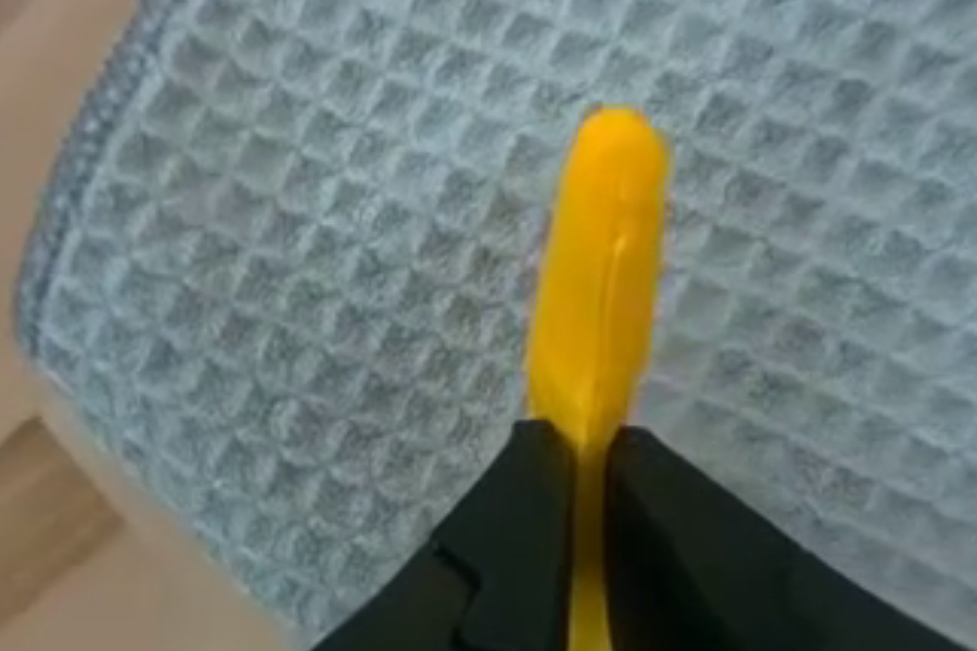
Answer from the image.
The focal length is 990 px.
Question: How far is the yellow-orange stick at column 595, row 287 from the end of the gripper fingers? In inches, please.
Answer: 0.8

